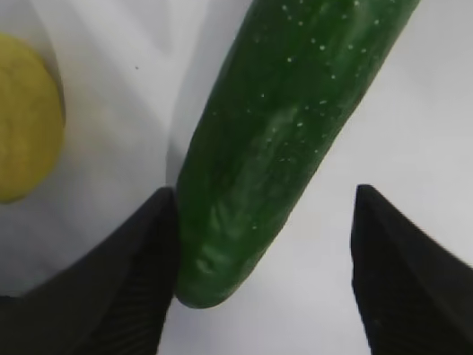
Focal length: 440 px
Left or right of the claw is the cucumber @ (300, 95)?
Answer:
Right.
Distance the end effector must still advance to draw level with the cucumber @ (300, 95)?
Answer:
1.9 centimetres.
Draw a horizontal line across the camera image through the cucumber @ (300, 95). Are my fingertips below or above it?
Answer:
Below.
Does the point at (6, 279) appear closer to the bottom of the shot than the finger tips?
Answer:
Yes.
